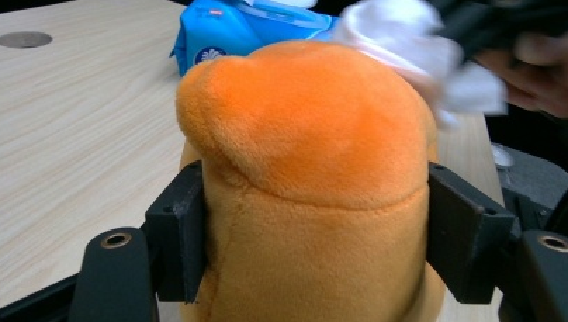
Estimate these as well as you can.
From where this photo was taken, how far away is the spot at pixel 108,252?
[A] 0.061 meters
[B] 0.036 meters
[C] 0.105 meters
A

If you stretched a string from the spot at pixel 111,86 straight to the spot at pixel 412,118, how long would it be?
[A] 0.306 meters
[B] 0.664 meters
A

Need to know the nearer one: the spot at pixel 511,291 or the spot at pixel 111,86.
[A] the spot at pixel 511,291
[B] the spot at pixel 111,86
A

Find the depth of the spot at pixel 284,14.
[A] 0.066 meters
[B] 0.030 meters
[C] 0.143 meters
[D] 0.309 meters
D

What's the camera depth reading for the spot at pixel 259,228?
[A] 0.115 meters
[B] 0.025 meters
[C] 0.042 meters
[D] 0.069 meters
D

Of the spot at pixel 139,62 and the spot at pixel 412,118, which one is farther from the camera?
[A] the spot at pixel 139,62
[B] the spot at pixel 412,118
A

